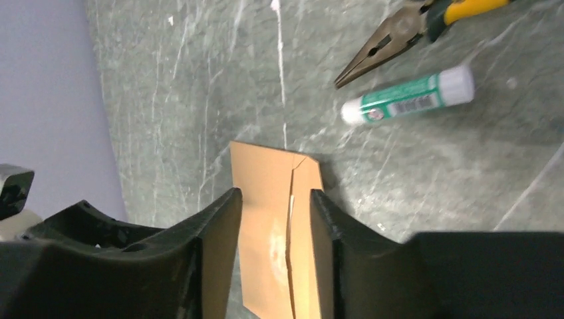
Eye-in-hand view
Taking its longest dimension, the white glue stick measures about 9 cm.
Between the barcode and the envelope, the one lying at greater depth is the envelope.
